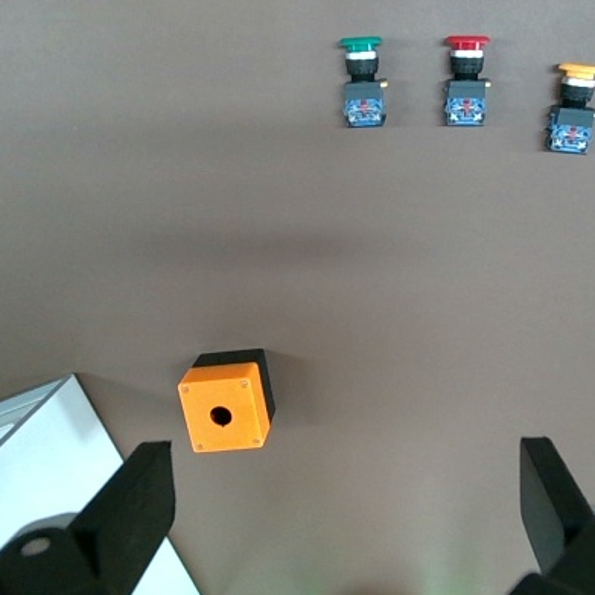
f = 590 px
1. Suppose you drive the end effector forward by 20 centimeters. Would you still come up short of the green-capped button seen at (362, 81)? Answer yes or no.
Yes.
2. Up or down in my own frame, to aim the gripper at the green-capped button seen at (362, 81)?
Up.
